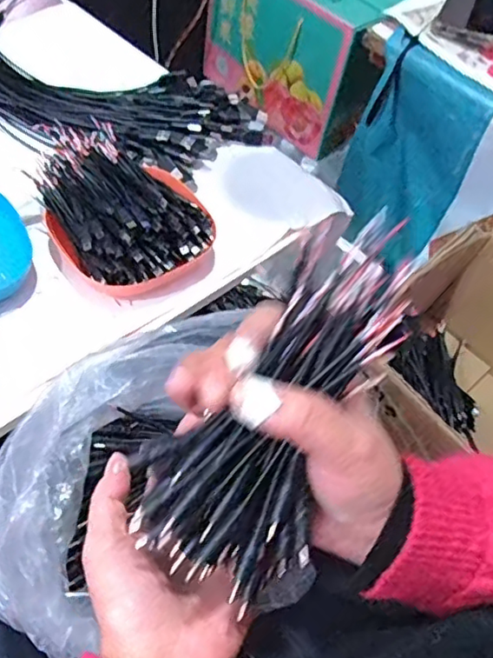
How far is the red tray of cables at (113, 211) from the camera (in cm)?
54.1
